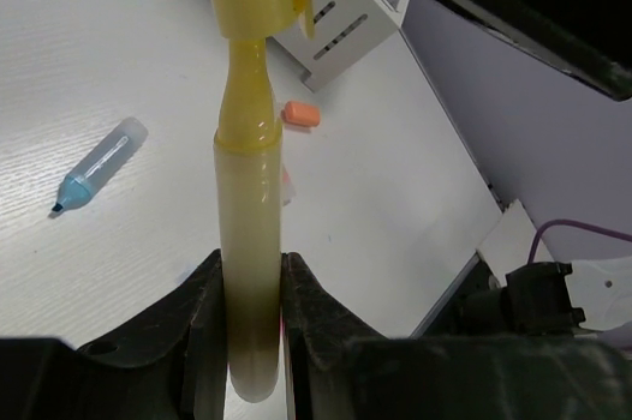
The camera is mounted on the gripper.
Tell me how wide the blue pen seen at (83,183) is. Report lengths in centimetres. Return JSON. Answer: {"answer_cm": 2.3}
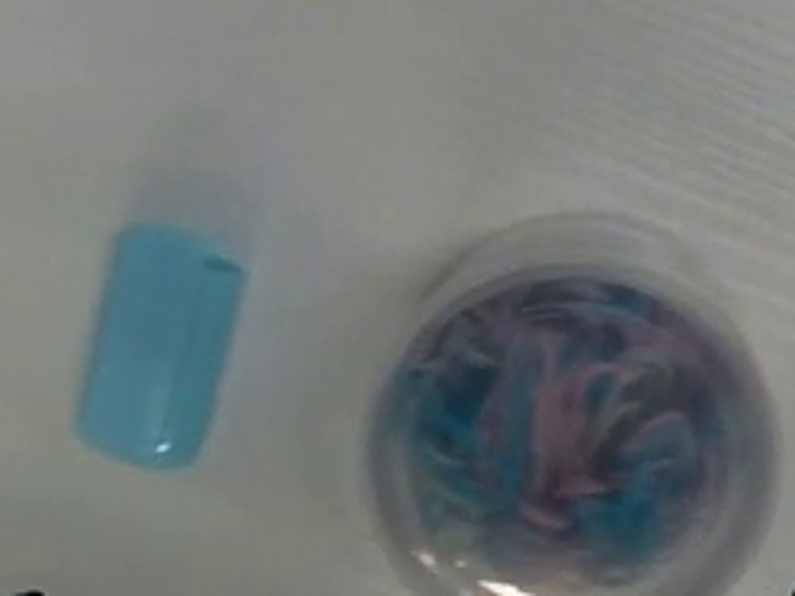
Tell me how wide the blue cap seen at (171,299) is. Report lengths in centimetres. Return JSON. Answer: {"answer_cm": 2.2}
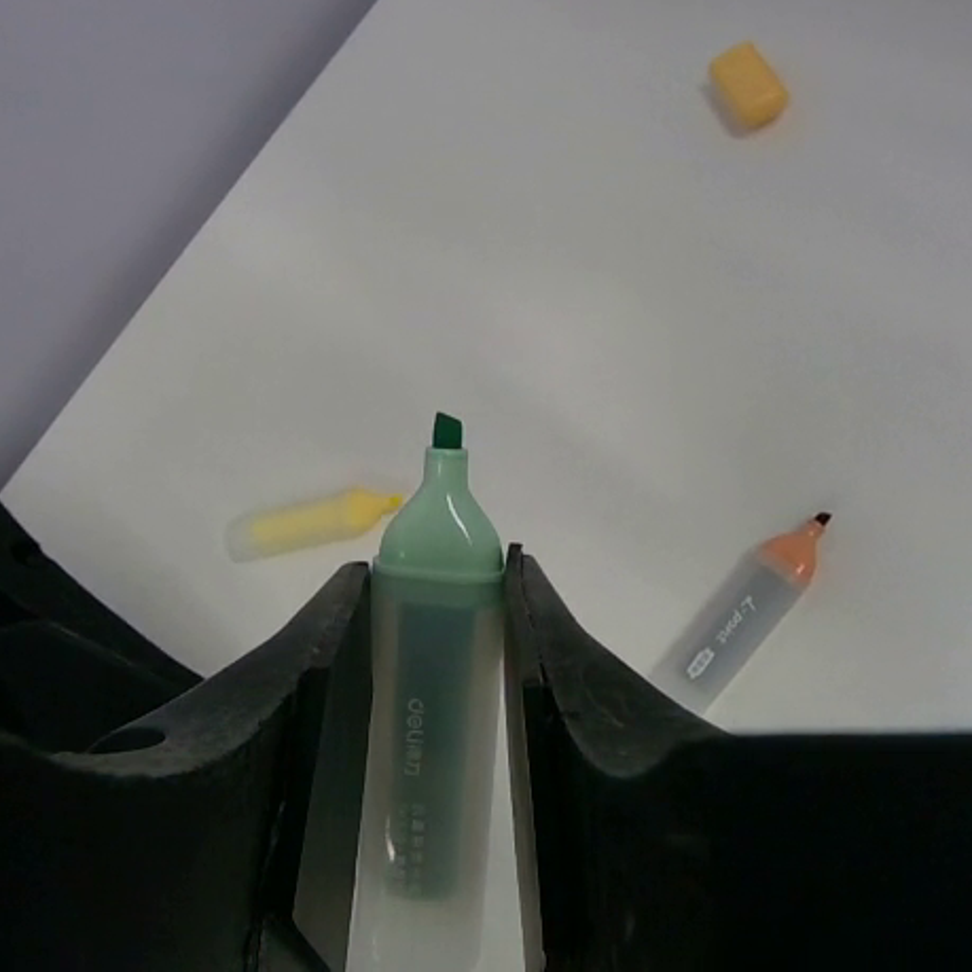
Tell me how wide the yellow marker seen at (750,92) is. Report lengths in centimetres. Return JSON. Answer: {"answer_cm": 2.5}
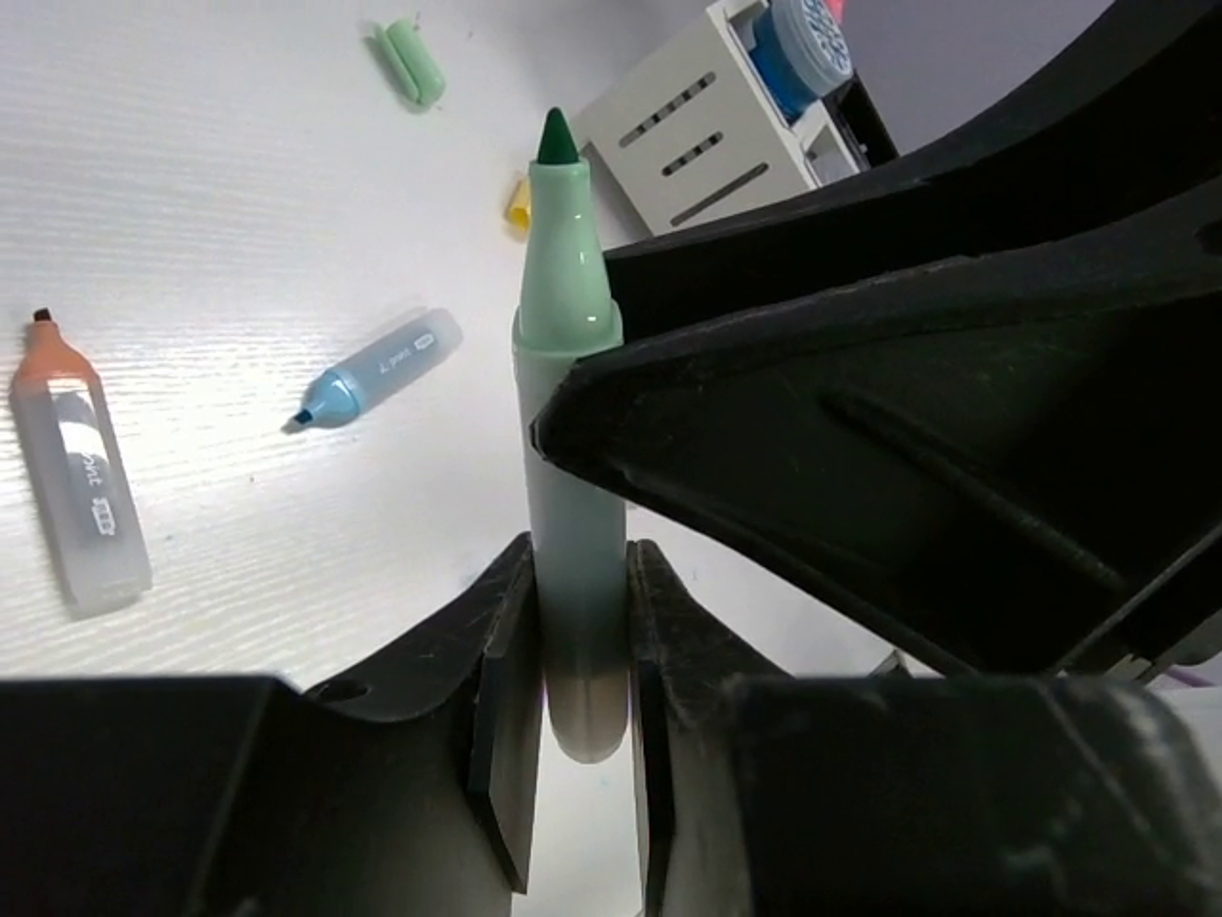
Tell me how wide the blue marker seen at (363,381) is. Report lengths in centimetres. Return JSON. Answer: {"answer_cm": 2.5}
